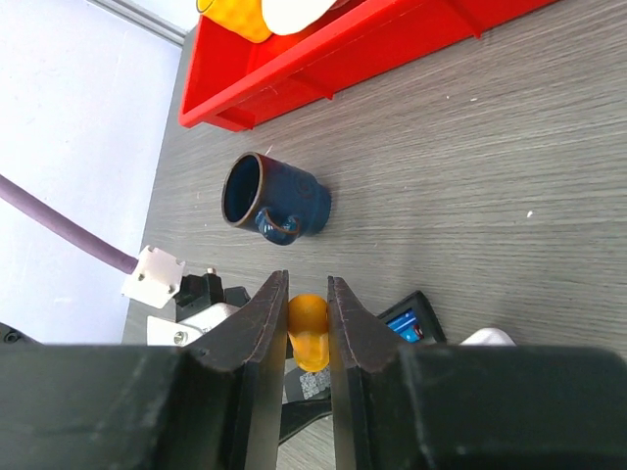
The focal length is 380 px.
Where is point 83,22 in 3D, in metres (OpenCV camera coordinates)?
(-0.456, -0.420, 0.749)

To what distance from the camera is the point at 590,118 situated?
20.1 cm

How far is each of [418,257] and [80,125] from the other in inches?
29.74

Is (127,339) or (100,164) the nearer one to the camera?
(127,339)

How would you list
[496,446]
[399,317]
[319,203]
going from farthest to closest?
[319,203]
[399,317]
[496,446]

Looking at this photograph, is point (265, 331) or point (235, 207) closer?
point (265, 331)

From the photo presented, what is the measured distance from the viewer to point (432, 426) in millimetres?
30

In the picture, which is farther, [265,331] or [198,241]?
[198,241]

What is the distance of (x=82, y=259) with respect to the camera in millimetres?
759

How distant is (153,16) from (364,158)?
740 millimetres

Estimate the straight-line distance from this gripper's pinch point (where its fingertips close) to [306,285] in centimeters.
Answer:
20.5

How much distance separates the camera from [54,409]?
0.03 m

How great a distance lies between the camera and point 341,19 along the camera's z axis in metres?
0.26

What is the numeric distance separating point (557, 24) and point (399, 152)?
12.3 centimetres

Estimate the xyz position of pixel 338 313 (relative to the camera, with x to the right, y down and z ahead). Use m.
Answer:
(0.006, 0.021, 0.100)

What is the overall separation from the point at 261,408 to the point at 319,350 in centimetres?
7.4

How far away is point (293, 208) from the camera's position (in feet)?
1.03

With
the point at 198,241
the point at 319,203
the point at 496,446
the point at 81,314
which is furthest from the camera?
the point at 81,314

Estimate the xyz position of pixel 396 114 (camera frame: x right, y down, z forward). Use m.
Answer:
(0.065, -0.097, 0.308)

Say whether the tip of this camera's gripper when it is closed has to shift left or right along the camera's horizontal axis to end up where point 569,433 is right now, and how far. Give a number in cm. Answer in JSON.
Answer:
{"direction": "right", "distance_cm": 2.3}

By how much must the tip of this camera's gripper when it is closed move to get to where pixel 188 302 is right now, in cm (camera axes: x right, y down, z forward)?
(-5.0, 1.0, 1.2)

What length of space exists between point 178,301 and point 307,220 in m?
0.18

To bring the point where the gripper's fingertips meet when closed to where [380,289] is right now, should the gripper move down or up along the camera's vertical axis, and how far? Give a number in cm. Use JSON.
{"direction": "down", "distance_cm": 2.3}

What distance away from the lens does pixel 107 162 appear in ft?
2.56

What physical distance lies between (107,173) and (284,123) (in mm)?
522

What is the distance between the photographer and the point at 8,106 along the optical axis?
2.228 feet

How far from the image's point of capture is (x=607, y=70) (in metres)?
0.20
